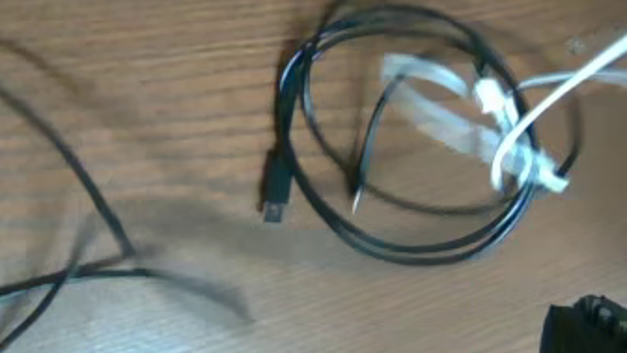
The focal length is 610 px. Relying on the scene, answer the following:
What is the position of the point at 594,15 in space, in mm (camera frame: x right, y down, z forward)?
(229, -132, 500)

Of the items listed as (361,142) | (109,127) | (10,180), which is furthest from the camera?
(361,142)

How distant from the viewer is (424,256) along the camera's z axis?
42.7cm

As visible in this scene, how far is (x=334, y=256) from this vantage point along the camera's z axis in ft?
1.310

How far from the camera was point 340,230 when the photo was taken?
0.401 meters

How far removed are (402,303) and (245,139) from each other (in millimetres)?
154

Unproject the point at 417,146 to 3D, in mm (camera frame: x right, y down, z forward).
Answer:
(71, -21, 426)

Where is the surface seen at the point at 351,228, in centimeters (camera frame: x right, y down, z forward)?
(2.4, 3.3, 40.4)

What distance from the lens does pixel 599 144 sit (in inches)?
19.59

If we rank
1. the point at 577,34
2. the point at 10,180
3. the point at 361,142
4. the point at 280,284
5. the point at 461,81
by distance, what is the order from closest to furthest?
the point at 10,180, the point at 280,284, the point at 361,142, the point at 461,81, the point at 577,34

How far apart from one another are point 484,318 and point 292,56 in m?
0.228

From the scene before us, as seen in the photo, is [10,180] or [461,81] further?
[461,81]

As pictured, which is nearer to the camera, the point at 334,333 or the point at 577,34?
the point at 334,333

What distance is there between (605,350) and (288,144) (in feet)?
0.991

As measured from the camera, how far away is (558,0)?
486mm

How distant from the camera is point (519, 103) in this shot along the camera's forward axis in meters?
0.462

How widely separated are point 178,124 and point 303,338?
154mm

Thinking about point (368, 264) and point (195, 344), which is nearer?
point (195, 344)

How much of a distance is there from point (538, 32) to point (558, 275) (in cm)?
18.5

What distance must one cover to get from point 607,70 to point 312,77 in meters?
0.264

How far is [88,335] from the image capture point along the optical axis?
33.5 centimetres

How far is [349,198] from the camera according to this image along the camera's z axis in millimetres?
404

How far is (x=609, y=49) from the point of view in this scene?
506 mm
